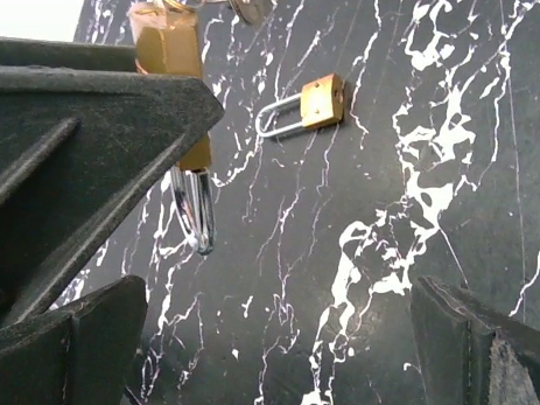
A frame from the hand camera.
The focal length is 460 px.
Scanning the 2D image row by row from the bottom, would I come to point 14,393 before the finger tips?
Yes.
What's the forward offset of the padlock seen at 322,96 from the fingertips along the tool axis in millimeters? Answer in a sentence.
It's 164 millimetres.
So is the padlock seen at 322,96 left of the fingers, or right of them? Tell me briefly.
Right for the padlock seen at 322,96.
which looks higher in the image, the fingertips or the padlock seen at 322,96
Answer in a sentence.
In the image, the padlock seen at 322,96 appears higher than the fingertips.
